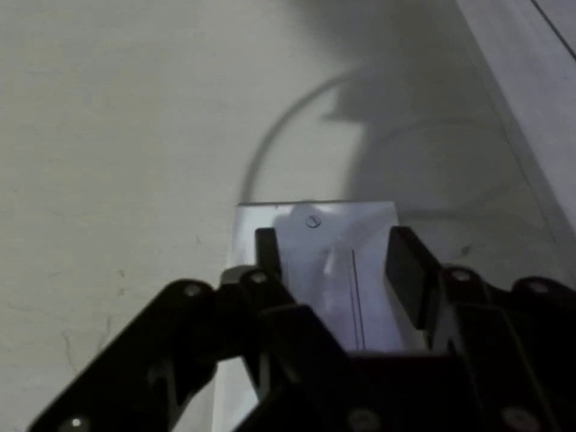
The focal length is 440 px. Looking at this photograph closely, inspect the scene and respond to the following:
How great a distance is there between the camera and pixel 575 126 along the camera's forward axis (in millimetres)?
250

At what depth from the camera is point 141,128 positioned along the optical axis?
0.267 m

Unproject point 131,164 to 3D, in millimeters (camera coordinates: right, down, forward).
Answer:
(-90, -29, 247)

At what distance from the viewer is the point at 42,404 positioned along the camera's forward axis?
0.165 metres

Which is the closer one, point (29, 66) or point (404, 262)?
point (404, 262)

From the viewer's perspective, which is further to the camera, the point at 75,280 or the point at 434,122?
the point at 434,122

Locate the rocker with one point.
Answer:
(320, 300)

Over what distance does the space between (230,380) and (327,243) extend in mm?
73

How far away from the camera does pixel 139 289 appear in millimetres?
196

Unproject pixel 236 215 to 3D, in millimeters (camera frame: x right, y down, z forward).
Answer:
(-26, 0, 218)

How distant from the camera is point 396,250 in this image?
0.165 m

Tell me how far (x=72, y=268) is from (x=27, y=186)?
71mm

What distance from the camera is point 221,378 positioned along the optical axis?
17.0 cm

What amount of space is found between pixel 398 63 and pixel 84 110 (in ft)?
0.685

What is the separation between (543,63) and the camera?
0.950ft

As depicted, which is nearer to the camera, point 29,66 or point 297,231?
point 297,231

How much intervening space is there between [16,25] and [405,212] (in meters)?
0.358

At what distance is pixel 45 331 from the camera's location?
185 millimetres
